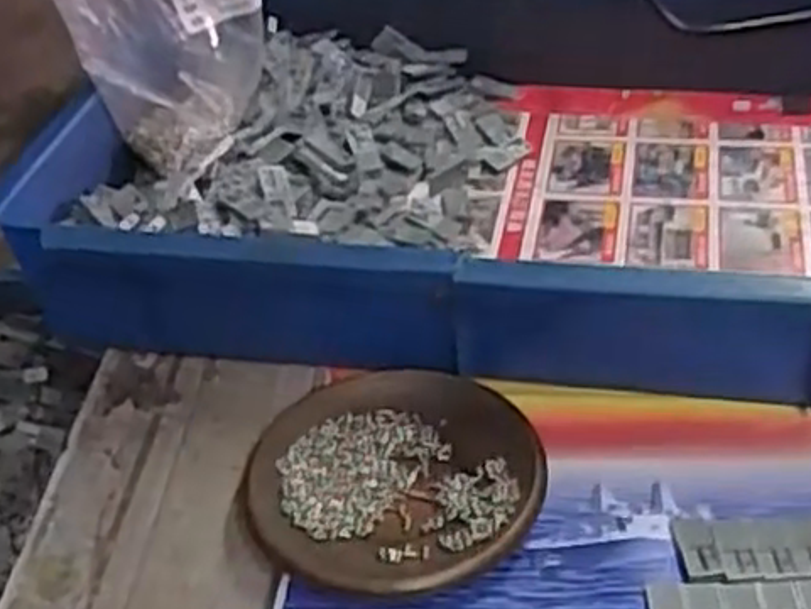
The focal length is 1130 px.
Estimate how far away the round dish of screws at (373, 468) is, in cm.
44.6
